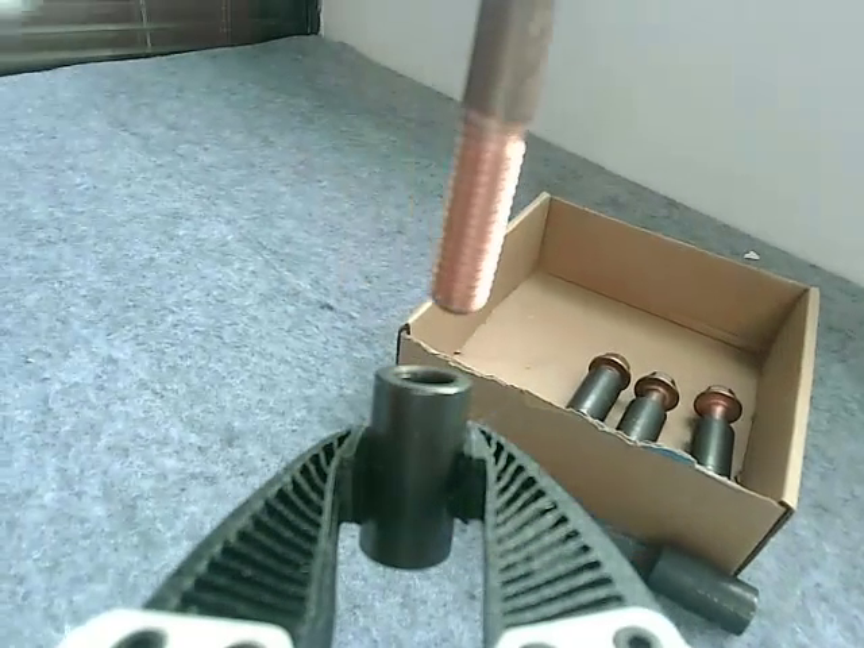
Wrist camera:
Prompt: I'm curious how wide the loose dark sleeve is. [millimetres]
Response: 17 millimetres

Prompt: Which sits further from the lens, the loose dark sleeve or the cardboard box?
Response: the cardboard box

